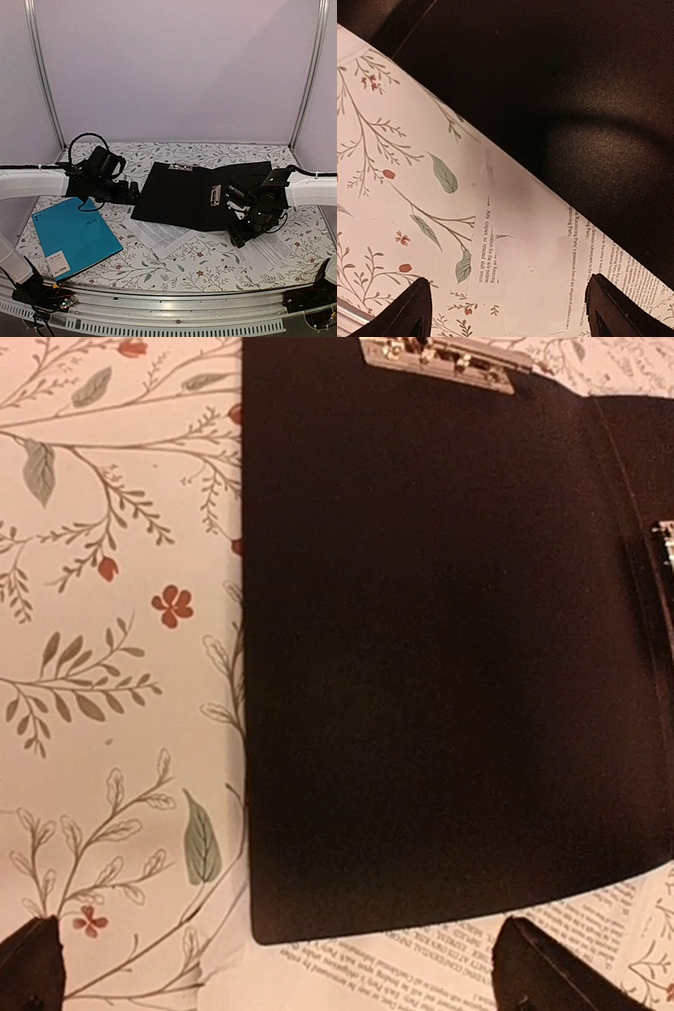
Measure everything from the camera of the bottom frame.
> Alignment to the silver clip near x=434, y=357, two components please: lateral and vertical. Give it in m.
right by 0.093, up by 0.158
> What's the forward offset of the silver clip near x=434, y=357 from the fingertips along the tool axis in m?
0.257
